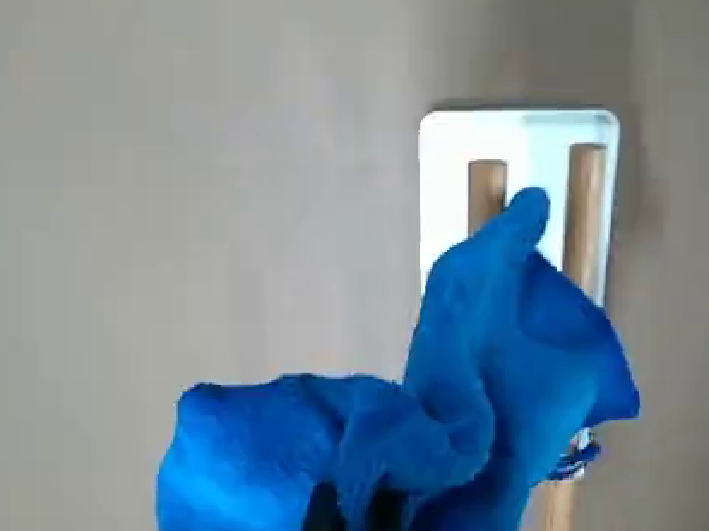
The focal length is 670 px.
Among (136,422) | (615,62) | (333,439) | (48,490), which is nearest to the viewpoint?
(333,439)

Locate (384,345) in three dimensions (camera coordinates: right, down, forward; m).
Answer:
(0.019, 0.051, 0.419)

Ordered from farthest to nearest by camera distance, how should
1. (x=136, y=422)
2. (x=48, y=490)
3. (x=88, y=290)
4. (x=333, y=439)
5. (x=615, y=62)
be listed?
1. (x=48, y=490)
2. (x=136, y=422)
3. (x=88, y=290)
4. (x=615, y=62)
5. (x=333, y=439)

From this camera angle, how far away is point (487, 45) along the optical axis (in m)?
0.347

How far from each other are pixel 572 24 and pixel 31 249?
35.5cm

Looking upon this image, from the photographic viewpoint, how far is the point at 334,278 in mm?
410

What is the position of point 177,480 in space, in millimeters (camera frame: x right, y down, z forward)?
(-40, 48, 149)

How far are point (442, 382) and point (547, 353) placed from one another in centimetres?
3.3

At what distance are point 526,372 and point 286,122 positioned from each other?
0.253 metres

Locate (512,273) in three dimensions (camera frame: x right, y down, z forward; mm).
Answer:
(45, 2, 186)

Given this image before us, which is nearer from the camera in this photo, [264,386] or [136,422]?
[264,386]

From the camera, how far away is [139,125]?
1.310 feet

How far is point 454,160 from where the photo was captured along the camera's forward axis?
0.366 metres

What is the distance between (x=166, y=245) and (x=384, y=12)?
192 mm

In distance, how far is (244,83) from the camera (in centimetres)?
37.9

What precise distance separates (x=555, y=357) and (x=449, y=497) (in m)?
0.050

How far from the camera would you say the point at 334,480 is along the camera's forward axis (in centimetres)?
13.7

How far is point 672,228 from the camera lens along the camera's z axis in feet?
1.181

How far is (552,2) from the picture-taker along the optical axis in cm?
33.4

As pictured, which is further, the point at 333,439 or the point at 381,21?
the point at 381,21

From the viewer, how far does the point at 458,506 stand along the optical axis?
0.145 m

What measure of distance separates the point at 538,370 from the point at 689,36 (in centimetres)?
24.3

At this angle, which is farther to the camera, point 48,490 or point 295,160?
point 48,490
